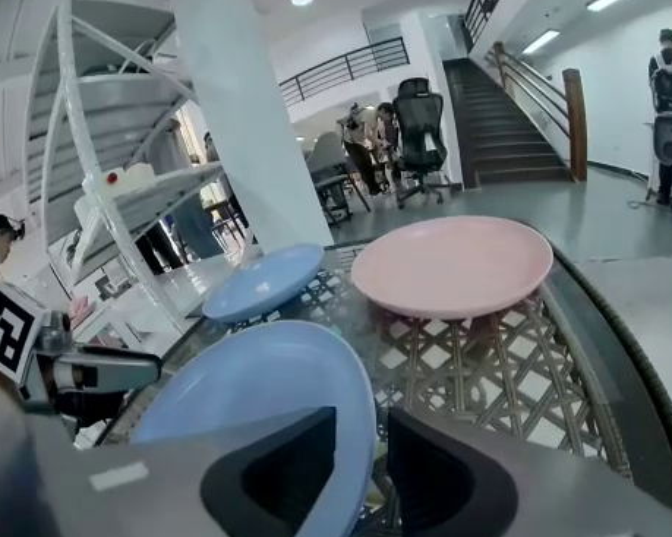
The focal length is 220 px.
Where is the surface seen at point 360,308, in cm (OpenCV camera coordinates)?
(3.1, 5.0, 27.7)

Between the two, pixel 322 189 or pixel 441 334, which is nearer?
pixel 441 334

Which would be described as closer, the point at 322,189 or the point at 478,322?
the point at 478,322

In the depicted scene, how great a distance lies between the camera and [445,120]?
74.47 inches

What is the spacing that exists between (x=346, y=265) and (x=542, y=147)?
3.317 m

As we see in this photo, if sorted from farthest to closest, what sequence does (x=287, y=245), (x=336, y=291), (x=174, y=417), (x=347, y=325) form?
1. (x=287, y=245)
2. (x=336, y=291)
3. (x=347, y=325)
4. (x=174, y=417)

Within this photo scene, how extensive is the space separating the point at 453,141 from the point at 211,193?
3.350 m

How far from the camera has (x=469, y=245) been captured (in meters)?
0.304

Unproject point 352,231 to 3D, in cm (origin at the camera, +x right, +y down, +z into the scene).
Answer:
(13.6, -31.8, 191.5)

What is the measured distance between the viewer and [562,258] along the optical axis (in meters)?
0.200

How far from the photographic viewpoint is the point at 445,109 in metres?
1.829

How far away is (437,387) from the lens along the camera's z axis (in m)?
0.150

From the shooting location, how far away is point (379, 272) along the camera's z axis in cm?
30.2

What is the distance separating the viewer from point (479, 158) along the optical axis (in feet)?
7.332

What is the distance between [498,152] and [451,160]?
2.535 feet

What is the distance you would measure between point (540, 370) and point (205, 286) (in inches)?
36.92

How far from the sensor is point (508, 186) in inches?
73.63

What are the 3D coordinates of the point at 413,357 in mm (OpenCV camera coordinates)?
(71, 82, 183)

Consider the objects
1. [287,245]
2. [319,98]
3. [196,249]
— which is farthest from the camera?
[319,98]

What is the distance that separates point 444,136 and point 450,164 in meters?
0.307

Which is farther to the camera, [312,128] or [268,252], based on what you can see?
[312,128]

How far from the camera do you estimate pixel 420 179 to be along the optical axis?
209.9 cm

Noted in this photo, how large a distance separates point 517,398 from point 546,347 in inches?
2.38
